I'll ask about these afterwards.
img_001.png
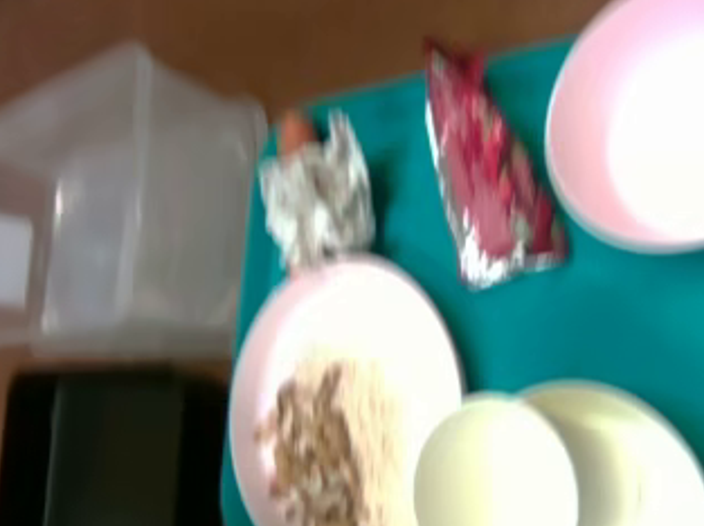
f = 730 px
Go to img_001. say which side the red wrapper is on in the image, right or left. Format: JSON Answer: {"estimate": "right"}
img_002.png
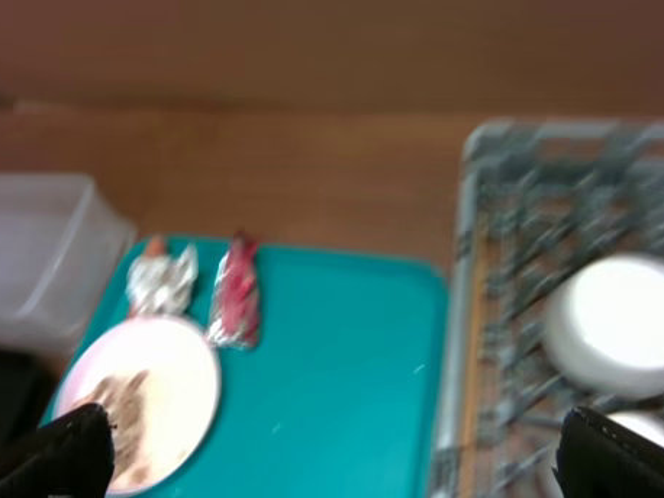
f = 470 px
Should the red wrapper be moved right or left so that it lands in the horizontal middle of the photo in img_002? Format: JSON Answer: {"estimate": "right"}
